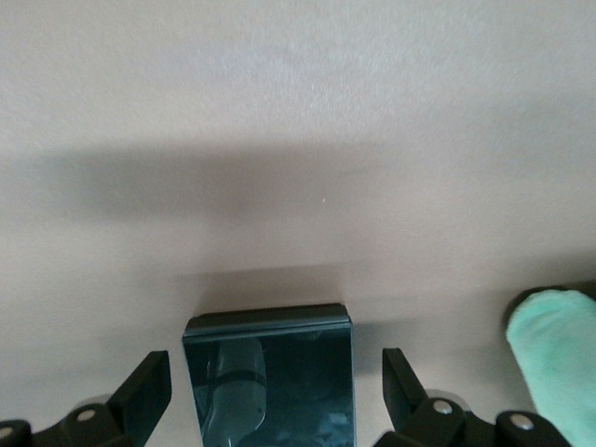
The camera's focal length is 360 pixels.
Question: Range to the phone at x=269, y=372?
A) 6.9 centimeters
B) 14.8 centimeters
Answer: B

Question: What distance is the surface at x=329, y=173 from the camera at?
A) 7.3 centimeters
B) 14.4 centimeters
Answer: B

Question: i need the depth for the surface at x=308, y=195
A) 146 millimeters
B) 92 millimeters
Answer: A

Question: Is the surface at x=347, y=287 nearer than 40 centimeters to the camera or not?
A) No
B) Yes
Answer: B

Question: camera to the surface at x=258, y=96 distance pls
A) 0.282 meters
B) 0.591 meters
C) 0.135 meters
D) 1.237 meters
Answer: C

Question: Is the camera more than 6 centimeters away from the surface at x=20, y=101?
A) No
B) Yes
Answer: B

